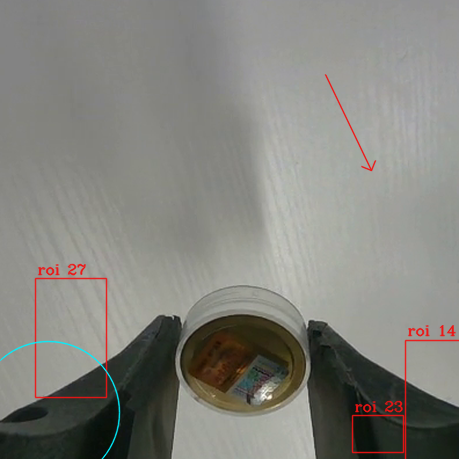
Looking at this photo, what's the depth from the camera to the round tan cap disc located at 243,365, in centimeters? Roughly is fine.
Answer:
13cm
